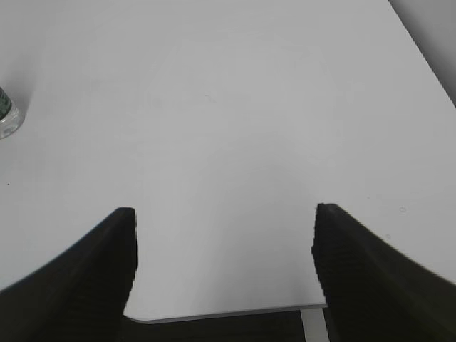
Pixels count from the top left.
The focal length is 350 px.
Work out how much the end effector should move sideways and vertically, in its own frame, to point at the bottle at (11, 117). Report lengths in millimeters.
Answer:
258 millimeters left, 61 millimeters down
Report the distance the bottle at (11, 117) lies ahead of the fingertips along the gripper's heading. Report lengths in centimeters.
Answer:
roughly 32.4 centimeters
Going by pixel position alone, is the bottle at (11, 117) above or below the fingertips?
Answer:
above
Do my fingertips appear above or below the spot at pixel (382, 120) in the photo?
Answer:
below
